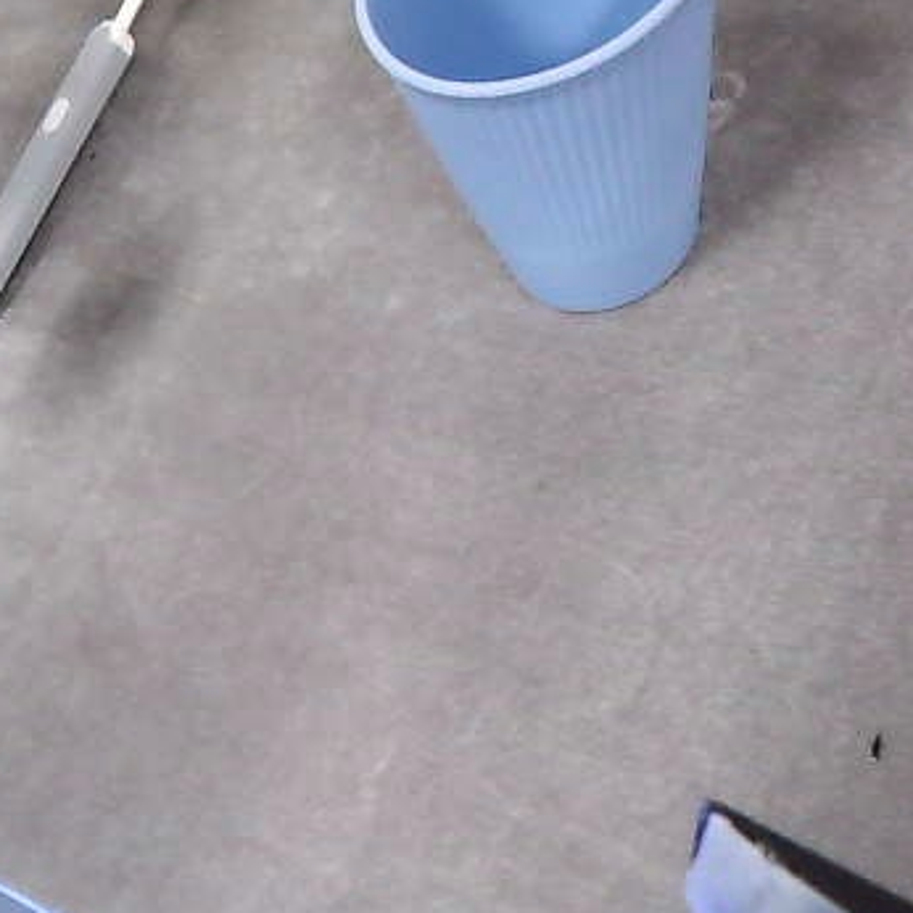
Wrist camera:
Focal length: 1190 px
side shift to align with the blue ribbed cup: Right by 2 inches.
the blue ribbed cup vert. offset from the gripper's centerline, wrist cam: Up by 3 inches.
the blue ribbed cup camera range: 10 inches.
